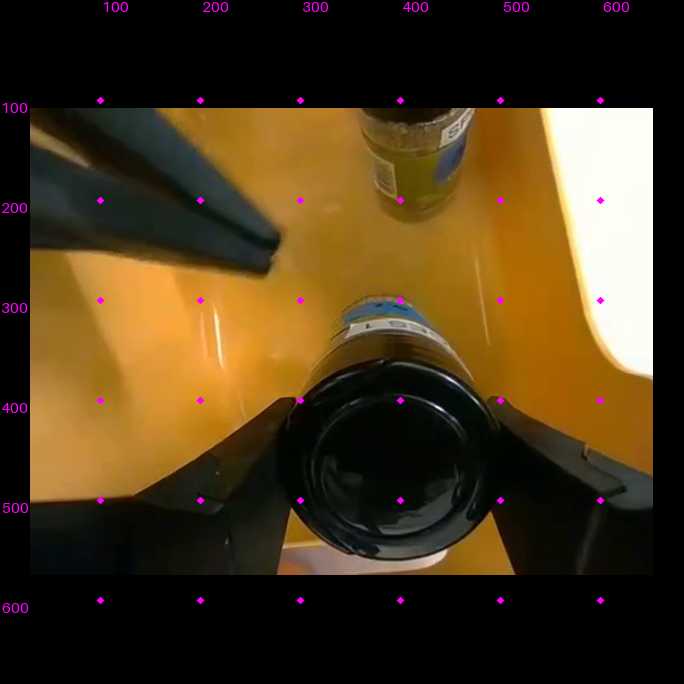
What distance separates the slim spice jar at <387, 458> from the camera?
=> 83 mm.
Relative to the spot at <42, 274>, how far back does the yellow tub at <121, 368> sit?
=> 26 mm.
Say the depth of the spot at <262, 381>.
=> 234 mm.
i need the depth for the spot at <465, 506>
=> 84 mm.
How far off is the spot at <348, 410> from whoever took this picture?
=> 82 mm.
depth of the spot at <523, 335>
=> 193 mm.
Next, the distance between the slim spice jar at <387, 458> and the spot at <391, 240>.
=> 166 mm.
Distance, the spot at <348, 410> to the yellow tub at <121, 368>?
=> 122 mm.
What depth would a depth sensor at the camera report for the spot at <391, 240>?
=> 228 mm.
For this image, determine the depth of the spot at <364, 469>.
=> 83 mm.
